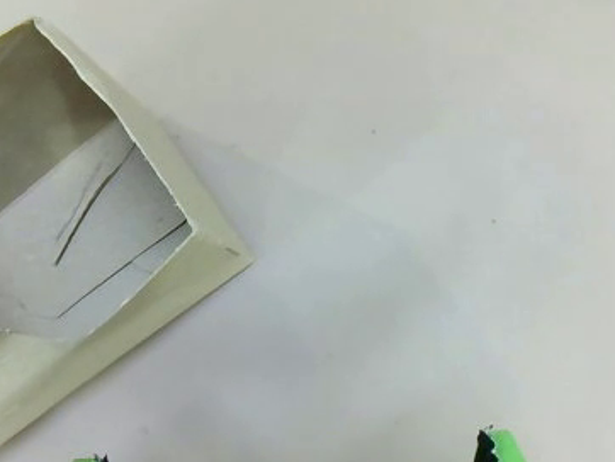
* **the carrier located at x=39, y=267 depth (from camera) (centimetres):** 24.9
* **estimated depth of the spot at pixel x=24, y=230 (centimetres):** 25.3
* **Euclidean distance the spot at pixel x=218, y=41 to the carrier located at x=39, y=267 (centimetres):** 12.6
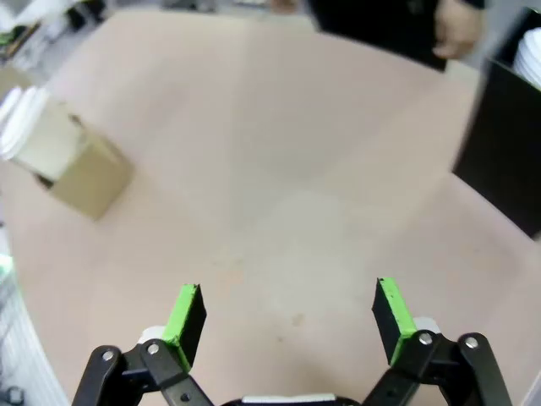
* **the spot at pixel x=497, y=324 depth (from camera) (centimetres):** 19.2
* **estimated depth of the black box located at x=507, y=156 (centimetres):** 17.6
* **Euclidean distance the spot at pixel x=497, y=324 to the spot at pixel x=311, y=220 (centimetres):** 19.4
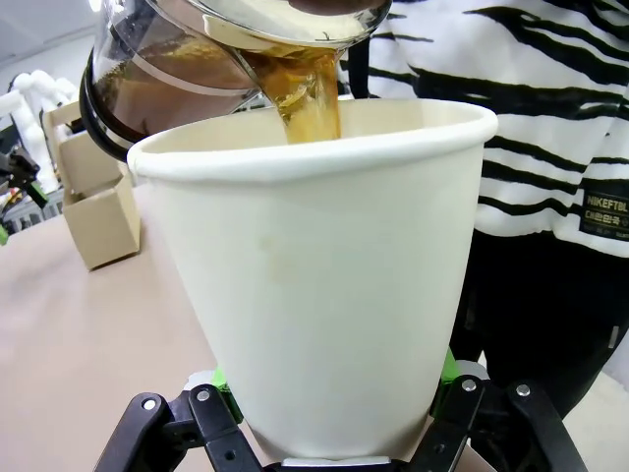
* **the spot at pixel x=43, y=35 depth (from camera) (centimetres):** 352.9
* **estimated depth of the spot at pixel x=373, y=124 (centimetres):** 11.9
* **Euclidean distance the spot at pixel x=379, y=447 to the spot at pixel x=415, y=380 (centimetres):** 2.8
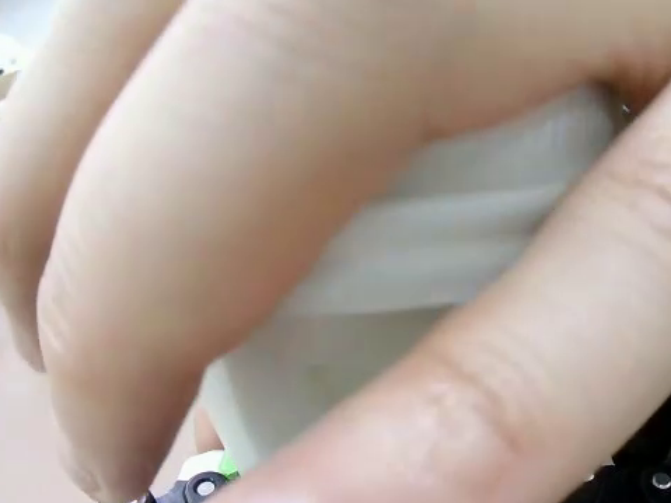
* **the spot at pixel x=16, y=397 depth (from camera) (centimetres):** 30.9
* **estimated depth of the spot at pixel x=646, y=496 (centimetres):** 7.6
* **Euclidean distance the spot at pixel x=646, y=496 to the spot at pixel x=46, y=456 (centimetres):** 30.0
